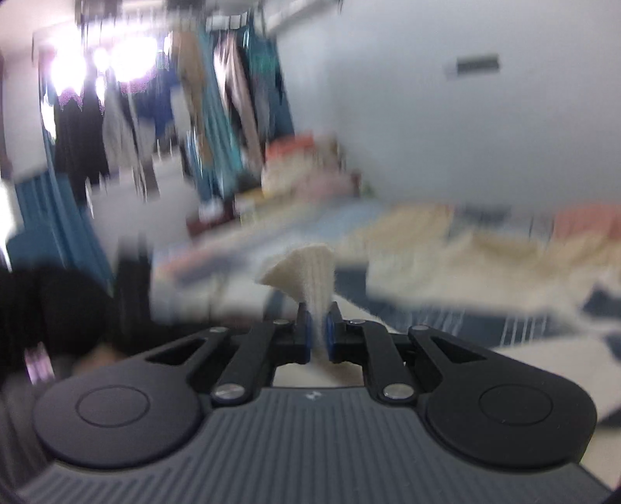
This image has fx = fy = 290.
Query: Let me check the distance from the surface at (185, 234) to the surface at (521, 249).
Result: They're about 269.7 centimetres apart.
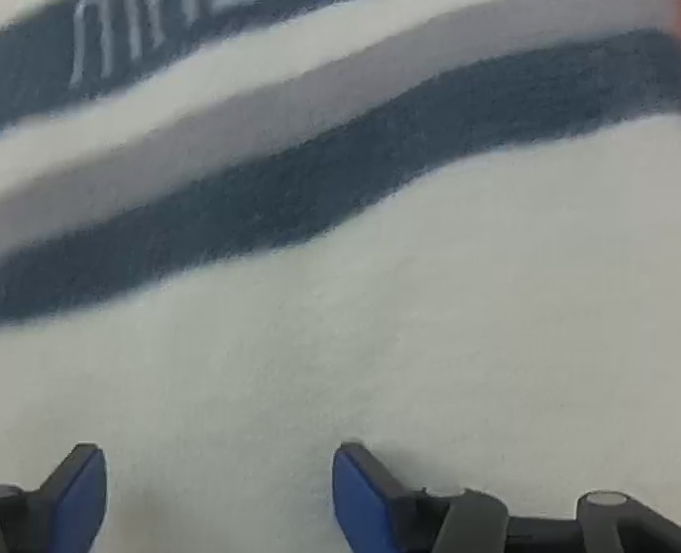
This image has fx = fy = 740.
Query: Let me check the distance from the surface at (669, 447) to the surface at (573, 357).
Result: They're about 2.7 centimetres apart.
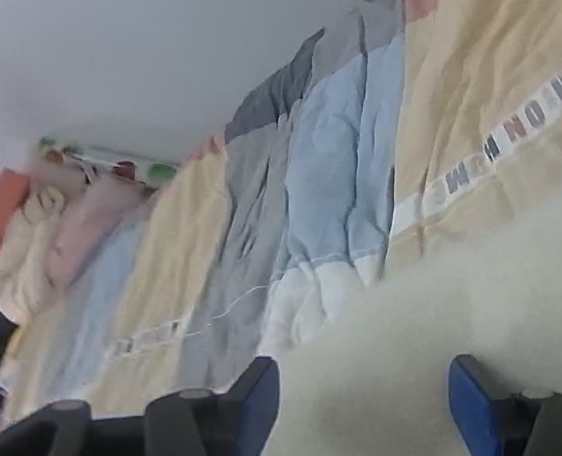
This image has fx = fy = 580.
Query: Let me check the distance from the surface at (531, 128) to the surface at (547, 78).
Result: They're about 3.7 centimetres apart.
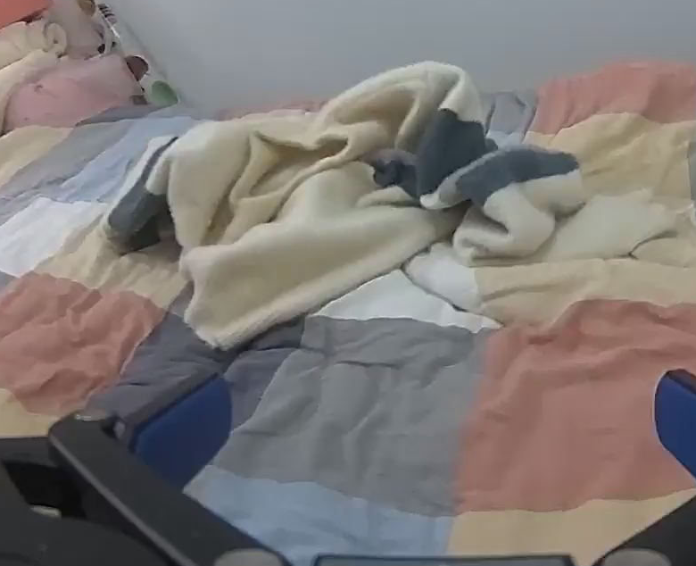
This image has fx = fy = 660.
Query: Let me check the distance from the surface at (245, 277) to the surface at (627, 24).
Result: They're about 148.8 centimetres apart.
